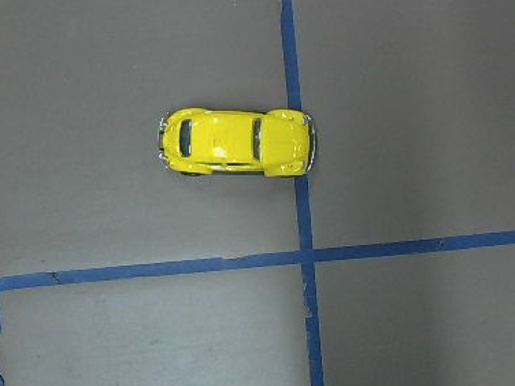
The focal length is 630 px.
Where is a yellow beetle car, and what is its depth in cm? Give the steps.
Location: (203, 141)
Edge pixels: (159, 141), (315, 143)
Apparent span = √((315 − 159)² + (143 − 141)²) = 156 px
True span ≈ 11.3 cm
Distance from the camera = focal length × true span / apparent span = 630 × 11.3 / 156 = 45.6 cm
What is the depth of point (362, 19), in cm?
47.1
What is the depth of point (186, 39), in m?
0.47
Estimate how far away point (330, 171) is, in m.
0.48
